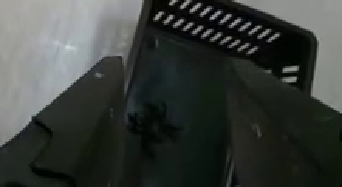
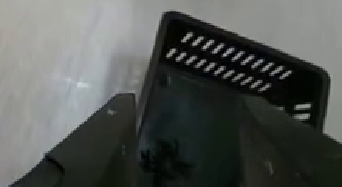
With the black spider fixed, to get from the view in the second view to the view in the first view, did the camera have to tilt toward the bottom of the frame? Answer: yes
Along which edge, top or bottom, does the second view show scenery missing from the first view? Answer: top
